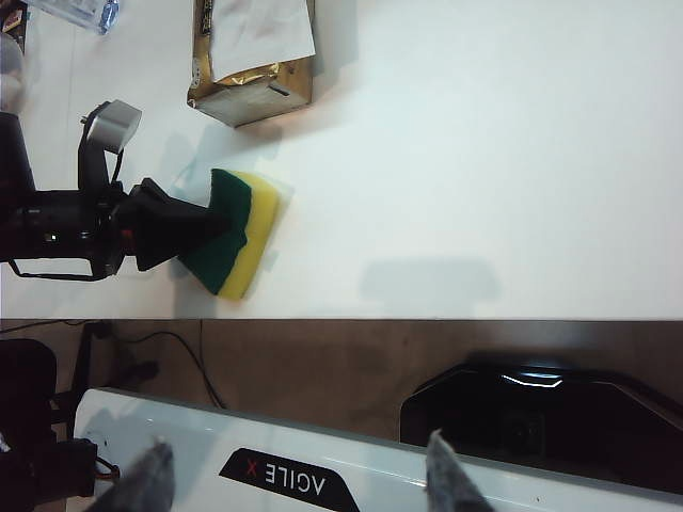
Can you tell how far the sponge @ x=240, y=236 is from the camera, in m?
About 0.411 meters from the camera.
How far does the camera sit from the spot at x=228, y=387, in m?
The depth is 1.480 meters.
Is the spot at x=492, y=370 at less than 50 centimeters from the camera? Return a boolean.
false
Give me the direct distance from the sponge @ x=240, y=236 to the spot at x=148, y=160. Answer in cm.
Around 21.1 centimeters.
